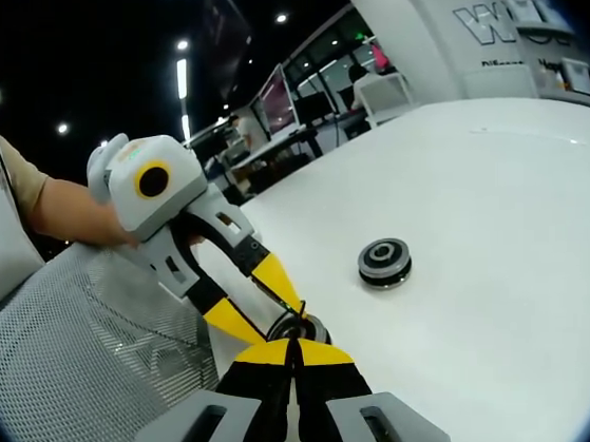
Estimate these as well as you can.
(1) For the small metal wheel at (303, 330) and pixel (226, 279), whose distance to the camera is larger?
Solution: pixel (226, 279)
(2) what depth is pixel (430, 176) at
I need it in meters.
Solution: 0.266
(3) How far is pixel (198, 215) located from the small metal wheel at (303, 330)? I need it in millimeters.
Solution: 118
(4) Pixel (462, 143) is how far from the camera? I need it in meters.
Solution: 0.306
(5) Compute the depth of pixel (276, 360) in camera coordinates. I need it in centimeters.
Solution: 7.9
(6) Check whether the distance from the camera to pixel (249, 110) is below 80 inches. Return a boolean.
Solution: false
